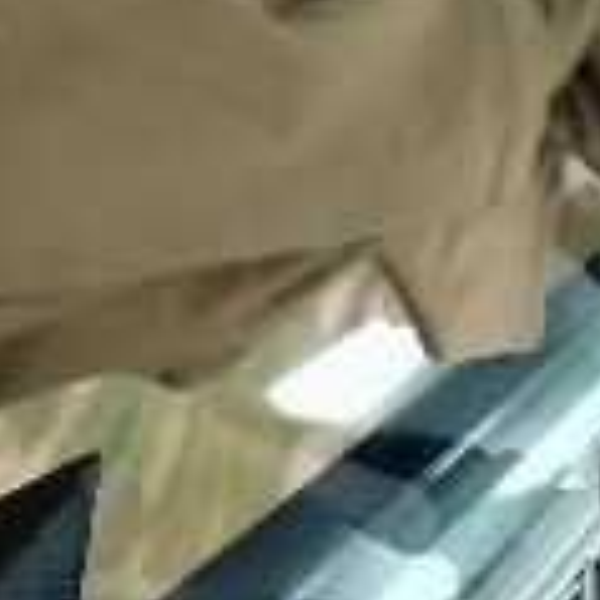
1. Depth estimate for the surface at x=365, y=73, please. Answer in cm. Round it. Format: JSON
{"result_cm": 42}
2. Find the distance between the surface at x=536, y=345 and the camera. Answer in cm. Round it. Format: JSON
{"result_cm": 64}
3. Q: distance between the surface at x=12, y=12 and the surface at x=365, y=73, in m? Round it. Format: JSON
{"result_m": 0.14}
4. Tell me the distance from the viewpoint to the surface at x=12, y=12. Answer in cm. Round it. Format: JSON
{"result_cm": 32}
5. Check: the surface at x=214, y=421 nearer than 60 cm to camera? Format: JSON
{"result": true}
